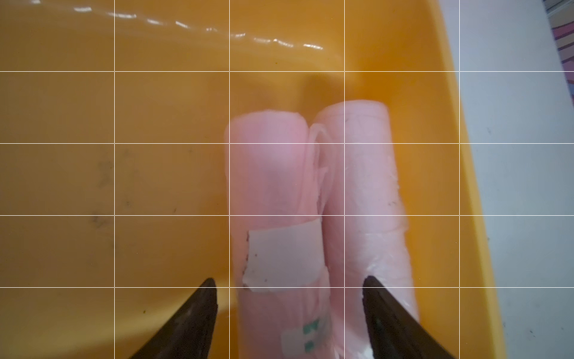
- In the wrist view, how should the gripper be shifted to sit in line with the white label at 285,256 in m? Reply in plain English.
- Centering the claw on the white label at 285,256 means moving it 0.001 m left and 0.021 m up.
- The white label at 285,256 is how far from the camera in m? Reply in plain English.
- Measured from the camera, the white label at 285,256 is 0.085 m away.
